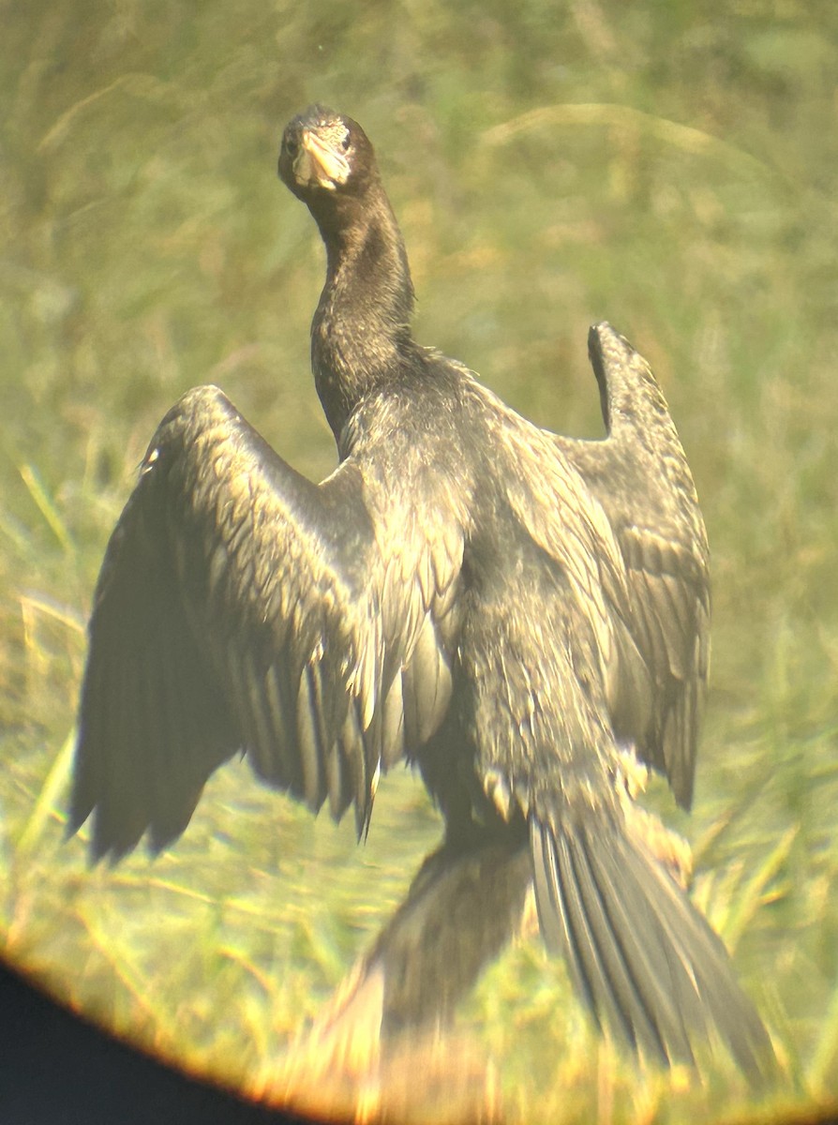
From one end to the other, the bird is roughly 50 cm.
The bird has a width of 34 cm.
